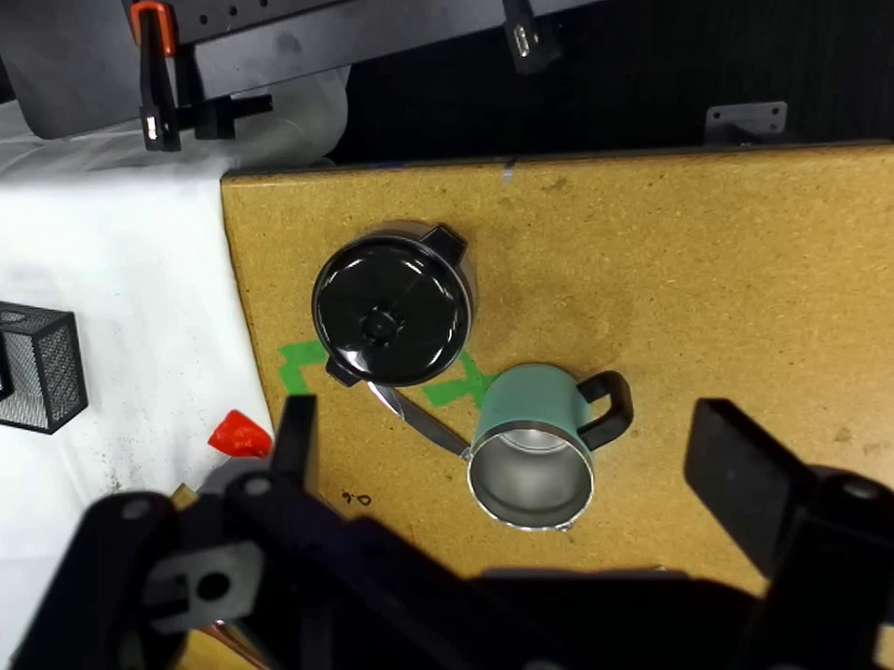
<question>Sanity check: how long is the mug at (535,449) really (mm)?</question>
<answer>Roughly 128 mm at its longest.</answer>
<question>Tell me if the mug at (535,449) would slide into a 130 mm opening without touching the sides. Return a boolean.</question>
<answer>true</answer>
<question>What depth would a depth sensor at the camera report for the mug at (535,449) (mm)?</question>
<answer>I'd estimate 559 mm.</answer>
